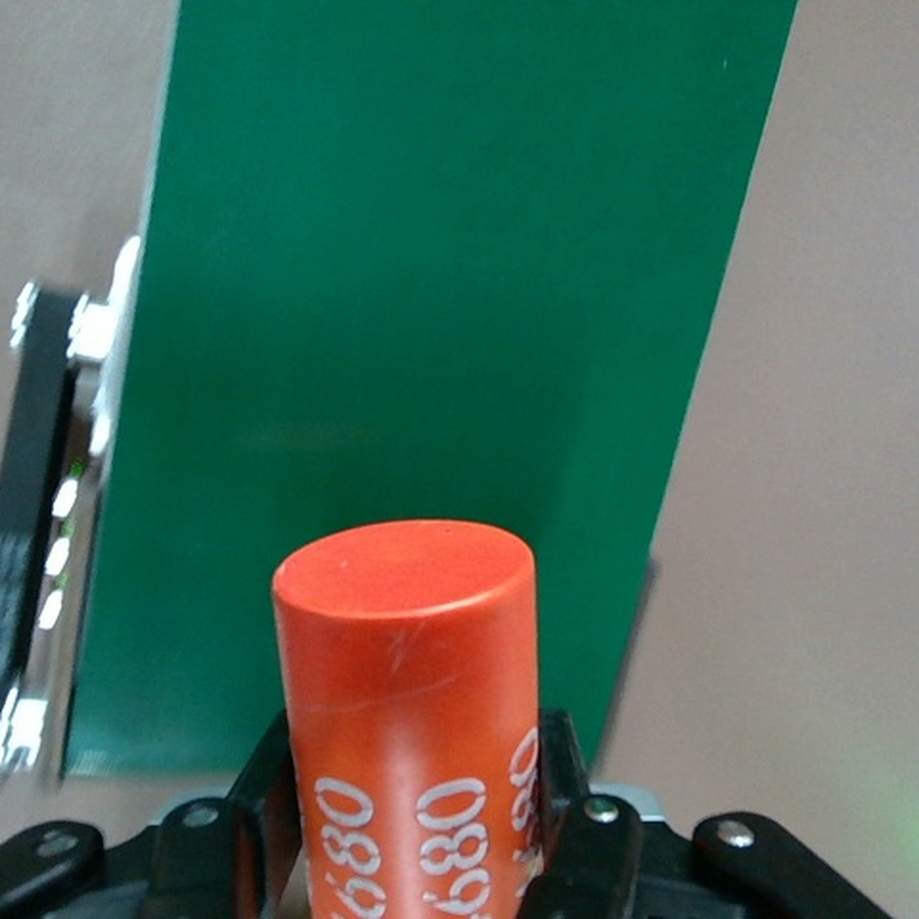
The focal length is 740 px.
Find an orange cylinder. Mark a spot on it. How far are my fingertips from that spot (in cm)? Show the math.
Where the fingertips would meet: pixel (424, 748), depth ~ 16.4 cm
Orange cylinder: pixel (408, 617), depth ~ 11.4 cm
Forward = object depth - fingertip depth = 11.4 - 16.4 = -5.0 cm
Right of the fingertips ~ 0.1 cm
Down from the fingertips ~ -3.9 cm
Straight-line distance = sqrt(forward**2 + right**2 + down**2) = sqrt((-5.0)**2 + 0.1**2 + (-3.9)**2) = 6.3 cm
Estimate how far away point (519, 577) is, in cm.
12.6
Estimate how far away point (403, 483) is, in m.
0.193
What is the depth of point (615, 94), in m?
0.186
